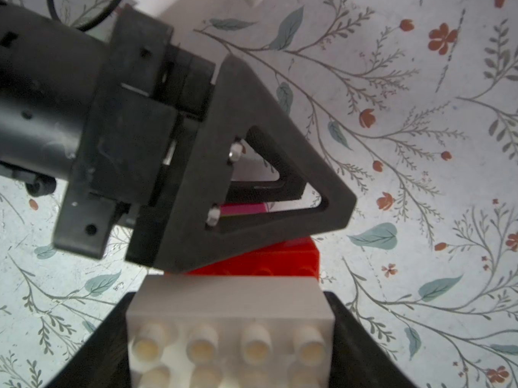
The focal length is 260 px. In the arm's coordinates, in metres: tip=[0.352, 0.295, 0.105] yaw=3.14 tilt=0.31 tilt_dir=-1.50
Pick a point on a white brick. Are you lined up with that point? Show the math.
White brick: at (228, 322)
Where the gripper would land: (230, 308)
Error right in the picture ≈ 0.000 m
Error up in the picture ≈ 0.012 m (measured in the arm's xy plane; from this camera angle, the point appears below the landing spot)
Picture right, in the arm's axes = (cos(yaw), sin(yaw)) = (cos(3.14), sin(3.14)) = (-1.000, 0.002)
Picture up, in the arm's axes = (-sin(yaw), cos(yaw)) = (-0.002, -1.000)
Move = error right * picture right + error up * picture up = 0.000 * (-1.000, 0.002) + 0.012 * (-0.002, -1.000) = (0.000, -0.012) m
New position = tip + move = (0.352, 0.295) + (0.000, -0.012) = (0.352, 0.283) m
Distance to move = sqrt(0.000^2 + (-0.012)^2) = 0.012 m
Lined up (within 0.02 m)? 0.012 < 0.02, so yes
